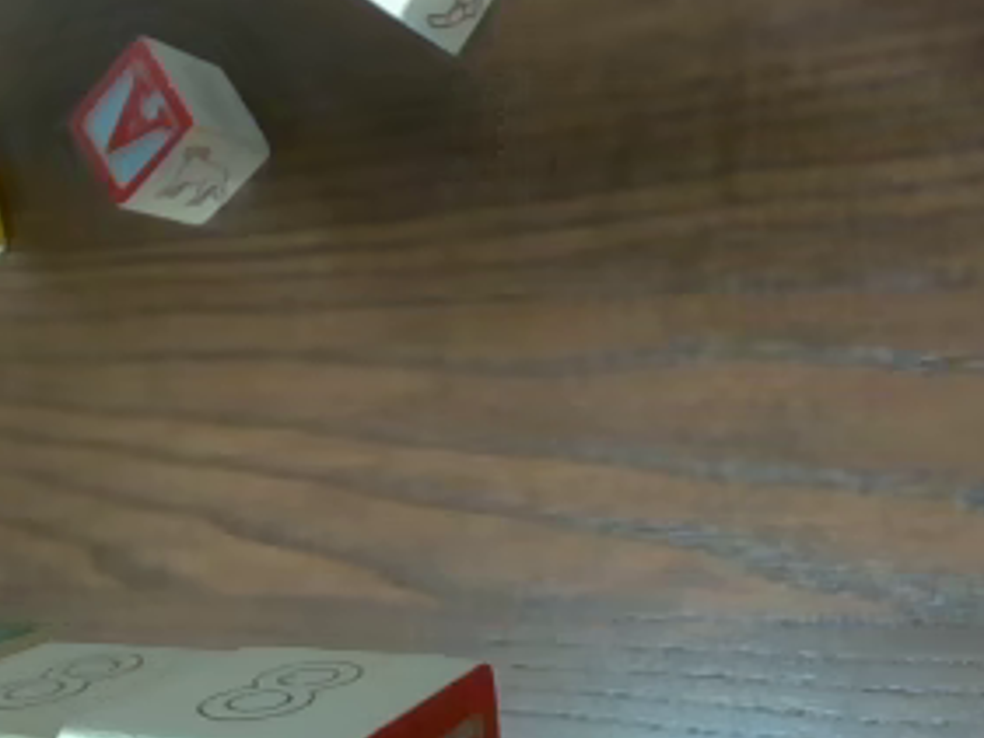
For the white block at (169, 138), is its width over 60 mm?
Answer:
No
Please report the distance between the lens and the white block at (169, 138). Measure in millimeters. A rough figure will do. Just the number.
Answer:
263
